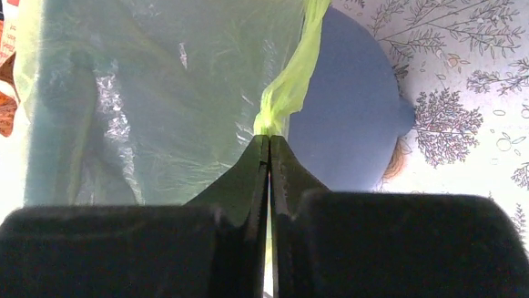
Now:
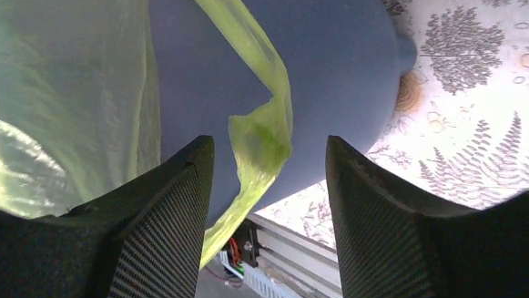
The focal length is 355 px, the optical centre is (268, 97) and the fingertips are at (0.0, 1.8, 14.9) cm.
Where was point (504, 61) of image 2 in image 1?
[482, 142]
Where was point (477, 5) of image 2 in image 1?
[461, 89]
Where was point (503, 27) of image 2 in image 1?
[483, 112]
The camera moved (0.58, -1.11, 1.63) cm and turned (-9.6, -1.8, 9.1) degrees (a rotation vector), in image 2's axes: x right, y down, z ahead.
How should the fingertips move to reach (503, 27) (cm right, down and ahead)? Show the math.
Match in image 1: (483, 112)
Lens distortion: small
Corrected for the turn = (483, 112) rotated by (9.6, 1.8, -9.1) degrees = (497, 16)
Disparity in y = 16 − 27 = -11 px
Pixels from centre = 16 − 97 = -81 px
Depth = (focal length × move down − pixels from centre × move ahead) / disparity = (355 × (-1.11) − (-81) × 1.63) / (-11) = (-394.05 − (-132.03)) / (-11) = -262.02 / (-11) = 23.8 cm
Right of the camera ≈ 16.1 cm
Down from the camera ≈ -4.7 cm
From the fingertips = (right, down, depth) − fingertips = (16.1, -4.7, 23.8) − (0.0, 1.8, 14.9) = (16.1, -6.5, 8.9) cm
Between the fingers? no
